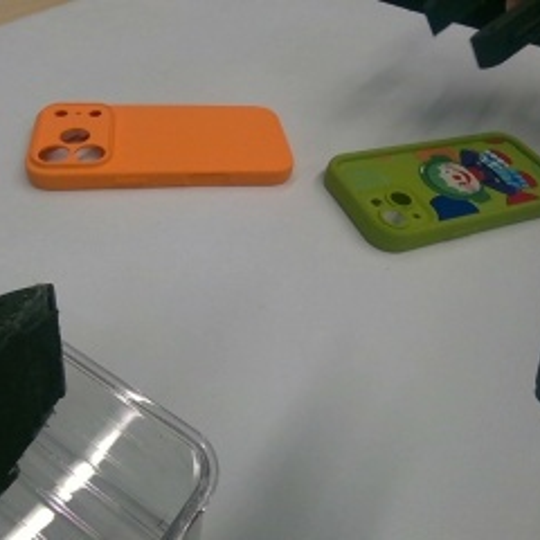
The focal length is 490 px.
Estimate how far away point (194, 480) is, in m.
0.173
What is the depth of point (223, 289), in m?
0.234
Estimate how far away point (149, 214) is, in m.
0.263
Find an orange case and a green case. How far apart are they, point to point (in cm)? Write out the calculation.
Orange case: pixel (156, 145), depth ~ 28.9 cm
Green case: pixel (451, 190), depth ~ 29.2 cm
Difference across the image ~ 17.8 cm
Depth difference = 29.2 - 28.9 = 0.3 cm
Total distance = sqrt(difference across the image**2 + depth difference**2) = sqrt(17.8**2 + 0.3**2) = 17.8 cm
